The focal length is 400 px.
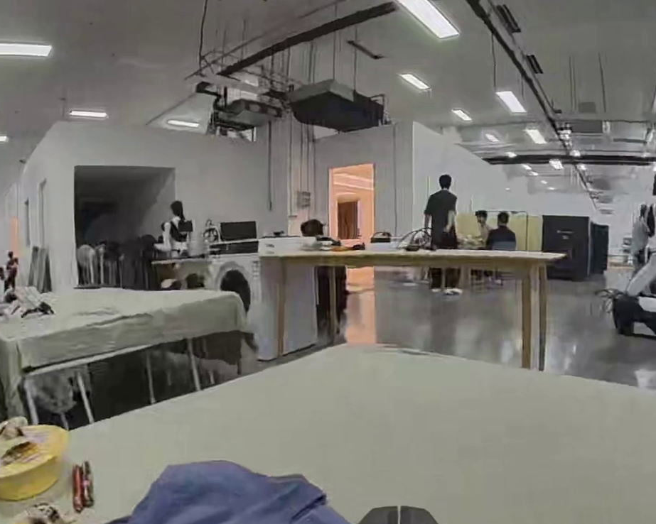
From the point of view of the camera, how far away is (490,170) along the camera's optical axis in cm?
766.0

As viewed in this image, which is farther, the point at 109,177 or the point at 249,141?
the point at 249,141

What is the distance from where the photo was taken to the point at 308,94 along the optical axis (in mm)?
6656

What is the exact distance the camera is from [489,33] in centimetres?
576.1

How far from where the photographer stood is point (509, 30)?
6.14m

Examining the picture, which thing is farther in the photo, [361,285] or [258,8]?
[361,285]

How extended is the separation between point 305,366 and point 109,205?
279.82 inches

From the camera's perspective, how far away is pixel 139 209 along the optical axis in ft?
23.19

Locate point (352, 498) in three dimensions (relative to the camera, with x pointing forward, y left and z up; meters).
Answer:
(0.474, -0.023, -0.314)

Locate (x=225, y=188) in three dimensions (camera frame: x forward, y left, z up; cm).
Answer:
(766.0, 197.4, 144.0)

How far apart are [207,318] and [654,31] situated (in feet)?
24.64

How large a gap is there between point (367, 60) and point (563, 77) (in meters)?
3.81

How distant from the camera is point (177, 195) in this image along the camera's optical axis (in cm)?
696.6

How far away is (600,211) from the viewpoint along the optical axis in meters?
6.56

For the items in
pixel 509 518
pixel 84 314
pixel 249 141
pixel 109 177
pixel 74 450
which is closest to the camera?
pixel 509 518

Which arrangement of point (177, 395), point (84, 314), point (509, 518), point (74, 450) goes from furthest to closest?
point (177, 395)
point (84, 314)
point (74, 450)
point (509, 518)

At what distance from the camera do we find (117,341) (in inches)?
59.07

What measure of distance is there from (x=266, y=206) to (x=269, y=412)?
25.052 feet

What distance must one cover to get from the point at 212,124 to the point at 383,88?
10.916ft

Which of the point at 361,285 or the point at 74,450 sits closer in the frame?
the point at 74,450

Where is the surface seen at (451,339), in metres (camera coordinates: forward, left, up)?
(3.324, -1.066, -0.655)

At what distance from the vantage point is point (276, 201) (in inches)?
322.23

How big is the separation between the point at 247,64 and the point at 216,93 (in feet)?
4.24
